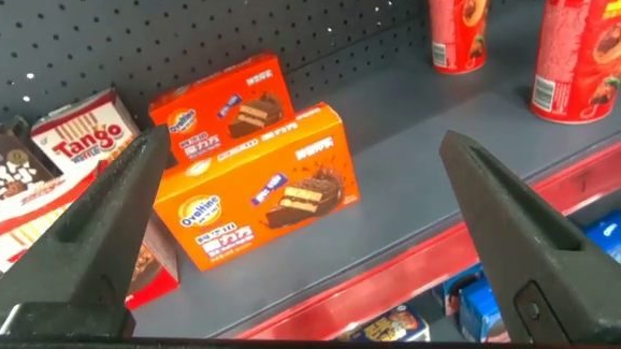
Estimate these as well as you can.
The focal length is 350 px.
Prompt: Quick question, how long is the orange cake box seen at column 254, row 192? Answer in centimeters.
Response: 17.3 cm

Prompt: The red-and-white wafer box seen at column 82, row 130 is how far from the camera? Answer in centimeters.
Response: 40.4 cm

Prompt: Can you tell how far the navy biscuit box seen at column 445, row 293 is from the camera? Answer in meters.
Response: 0.619 m

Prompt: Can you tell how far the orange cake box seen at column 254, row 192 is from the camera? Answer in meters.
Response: 0.311 m

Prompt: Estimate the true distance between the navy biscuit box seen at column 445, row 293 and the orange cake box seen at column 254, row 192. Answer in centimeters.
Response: 49.0 cm

